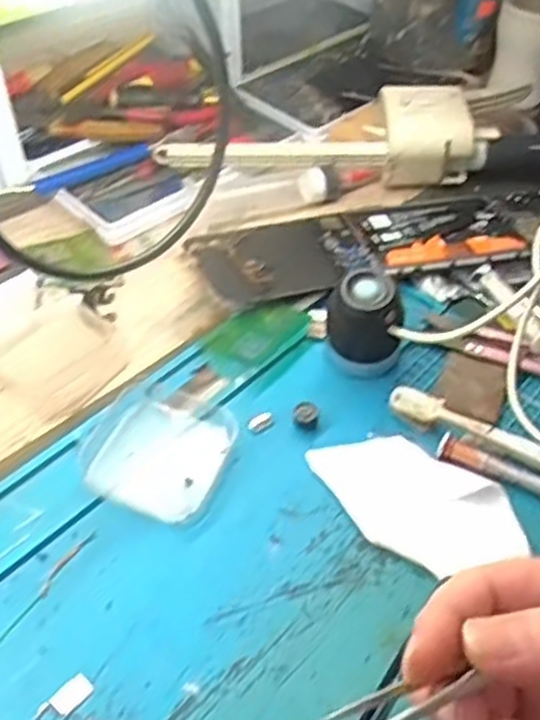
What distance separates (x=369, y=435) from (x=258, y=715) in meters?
0.147

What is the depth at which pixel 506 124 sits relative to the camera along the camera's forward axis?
604mm

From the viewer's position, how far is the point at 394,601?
1.105 ft

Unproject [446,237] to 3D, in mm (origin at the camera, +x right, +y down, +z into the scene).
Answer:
(113, -79, 484)

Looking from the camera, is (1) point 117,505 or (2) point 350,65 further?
(2) point 350,65

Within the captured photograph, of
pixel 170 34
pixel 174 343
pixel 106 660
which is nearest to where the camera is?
pixel 106 660

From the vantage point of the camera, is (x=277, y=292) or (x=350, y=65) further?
(x=350, y=65)

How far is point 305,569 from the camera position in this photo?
348 millimetres

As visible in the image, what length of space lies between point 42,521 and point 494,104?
41.7 centimetres

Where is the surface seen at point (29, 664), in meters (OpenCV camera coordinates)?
(-0.095, 0.121, 0.319)

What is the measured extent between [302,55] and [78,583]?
0.501 m

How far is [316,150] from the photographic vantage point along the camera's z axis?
53.9 centimetres

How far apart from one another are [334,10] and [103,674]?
0.647 metres

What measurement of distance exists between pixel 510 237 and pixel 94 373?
10.52 inches

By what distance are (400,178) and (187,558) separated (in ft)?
1.059

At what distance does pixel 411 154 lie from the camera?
52.5 cm

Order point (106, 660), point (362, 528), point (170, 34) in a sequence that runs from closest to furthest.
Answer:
point (106, 660) → point (362, 528) → point (170, 34)

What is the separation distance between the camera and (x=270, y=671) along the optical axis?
0.316m

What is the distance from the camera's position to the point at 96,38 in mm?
622

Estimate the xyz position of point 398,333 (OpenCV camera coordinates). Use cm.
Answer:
(6.7, -1.4, 39.5)

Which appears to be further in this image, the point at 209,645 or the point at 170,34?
the point at 170,34

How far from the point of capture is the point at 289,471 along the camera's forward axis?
1.249 ft

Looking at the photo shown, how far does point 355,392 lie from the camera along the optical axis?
41.7 cm
